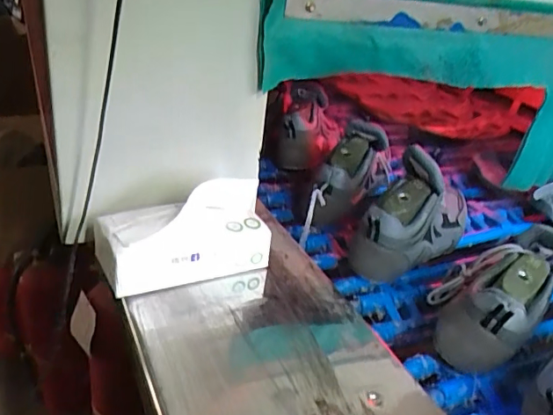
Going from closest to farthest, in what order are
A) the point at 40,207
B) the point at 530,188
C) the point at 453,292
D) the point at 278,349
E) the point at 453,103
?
the point at 278,349
the point at 453,292
the point at 530,188
the point at 40,207
the point at 453,103

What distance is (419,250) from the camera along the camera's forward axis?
2.200 ft

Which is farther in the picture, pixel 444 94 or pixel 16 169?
pixel 444 94

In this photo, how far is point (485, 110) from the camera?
1.25 meters

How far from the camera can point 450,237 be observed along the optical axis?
2.382ft

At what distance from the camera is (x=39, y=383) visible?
47.58 inches

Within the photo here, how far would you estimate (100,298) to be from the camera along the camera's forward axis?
42.04 inches

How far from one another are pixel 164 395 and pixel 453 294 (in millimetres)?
334

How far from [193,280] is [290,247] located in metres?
0.14

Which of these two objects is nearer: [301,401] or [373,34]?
[301,401]

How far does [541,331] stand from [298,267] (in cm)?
30.1

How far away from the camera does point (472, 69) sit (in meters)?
0.70

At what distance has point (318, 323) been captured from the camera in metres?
0.54

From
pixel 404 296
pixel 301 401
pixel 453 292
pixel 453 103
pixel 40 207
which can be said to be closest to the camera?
pixel 301 401

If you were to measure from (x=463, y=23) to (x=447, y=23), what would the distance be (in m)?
0.03

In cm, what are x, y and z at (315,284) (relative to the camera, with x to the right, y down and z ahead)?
(4.4, 8.9, 59.6)

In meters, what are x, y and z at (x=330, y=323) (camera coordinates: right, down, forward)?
(0.056, 0.121, 0.542)

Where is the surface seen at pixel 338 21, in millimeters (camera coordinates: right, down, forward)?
(72, -214, 595)

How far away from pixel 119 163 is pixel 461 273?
16.93 inches

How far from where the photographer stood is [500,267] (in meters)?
0.55

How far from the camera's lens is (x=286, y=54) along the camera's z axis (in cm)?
57.9

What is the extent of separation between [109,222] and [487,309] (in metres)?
0.39

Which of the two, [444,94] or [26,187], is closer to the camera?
[26,187]
